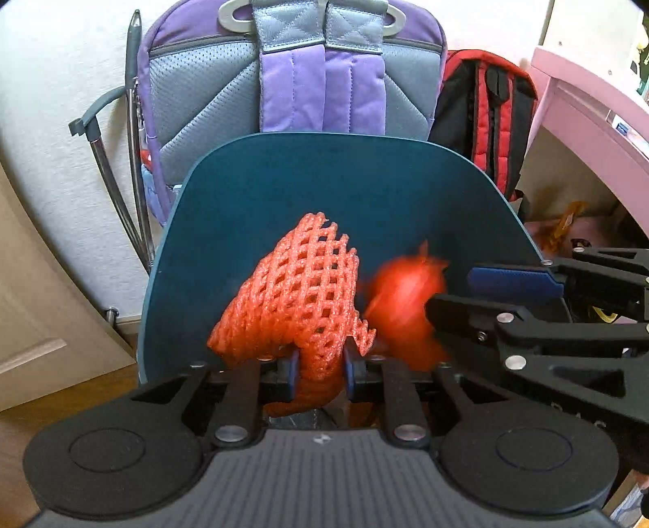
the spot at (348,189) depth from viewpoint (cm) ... 26.7
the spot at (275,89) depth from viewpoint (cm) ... 19.8
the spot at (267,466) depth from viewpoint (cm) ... 4.8
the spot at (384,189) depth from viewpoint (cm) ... 26.8
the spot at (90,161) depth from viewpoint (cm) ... 37.7
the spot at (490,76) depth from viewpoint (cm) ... 37.9
